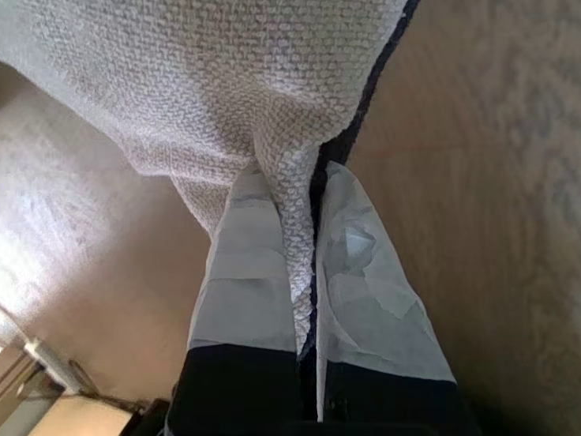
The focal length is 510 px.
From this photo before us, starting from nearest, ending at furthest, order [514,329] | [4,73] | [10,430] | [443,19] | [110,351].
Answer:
1. [443,19]
2. [514,329]
3. [4,73]
4. [110,351]
5. [10,430]

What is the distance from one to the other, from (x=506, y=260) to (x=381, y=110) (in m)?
0.161

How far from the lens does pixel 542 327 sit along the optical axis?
456 millimetres

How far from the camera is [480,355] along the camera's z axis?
1.694 feet

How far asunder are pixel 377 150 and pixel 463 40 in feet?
0.368

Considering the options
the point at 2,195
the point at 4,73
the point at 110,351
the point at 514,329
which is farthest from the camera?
the point at 110,351

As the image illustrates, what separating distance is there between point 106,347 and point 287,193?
106.6 cm

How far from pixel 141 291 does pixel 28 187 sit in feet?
0.792

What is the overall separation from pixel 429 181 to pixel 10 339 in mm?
1518

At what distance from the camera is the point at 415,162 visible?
1.315 feet

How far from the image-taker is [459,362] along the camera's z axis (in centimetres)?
53.9

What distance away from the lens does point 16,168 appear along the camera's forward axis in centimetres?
73.3

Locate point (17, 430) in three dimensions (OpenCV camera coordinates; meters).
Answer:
(-0.781, 0.607, 1.395)

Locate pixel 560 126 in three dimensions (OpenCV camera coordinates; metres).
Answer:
(0.169, -0.058, 0.331)

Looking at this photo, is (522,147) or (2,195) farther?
(2,195)

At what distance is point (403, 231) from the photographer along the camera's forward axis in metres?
0.457

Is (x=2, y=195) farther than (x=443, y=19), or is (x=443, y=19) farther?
(x=2, y=195)

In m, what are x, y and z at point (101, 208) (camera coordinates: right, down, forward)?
(-0.265, -0.013, 0.689)

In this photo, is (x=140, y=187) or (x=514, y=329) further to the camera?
(x=140, y=187)

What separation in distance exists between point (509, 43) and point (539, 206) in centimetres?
12.7

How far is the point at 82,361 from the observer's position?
125.0 centimetres

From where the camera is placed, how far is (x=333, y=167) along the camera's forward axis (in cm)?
14.1

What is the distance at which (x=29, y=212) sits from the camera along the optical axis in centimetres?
82.2
